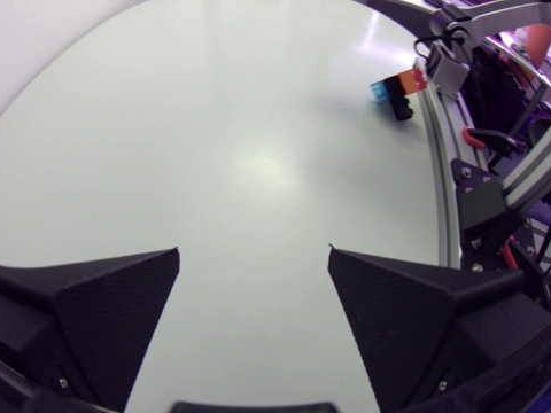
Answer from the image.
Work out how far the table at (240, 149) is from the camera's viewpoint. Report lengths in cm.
29.6 centimeters
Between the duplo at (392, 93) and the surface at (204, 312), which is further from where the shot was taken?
The duplo at (392, 93)
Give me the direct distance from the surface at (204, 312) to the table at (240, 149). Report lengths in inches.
7.2 inches
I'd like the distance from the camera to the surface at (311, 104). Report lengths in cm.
34.3 centimeters
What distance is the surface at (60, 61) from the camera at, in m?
0.416 meters
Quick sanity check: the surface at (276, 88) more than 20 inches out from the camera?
Nope
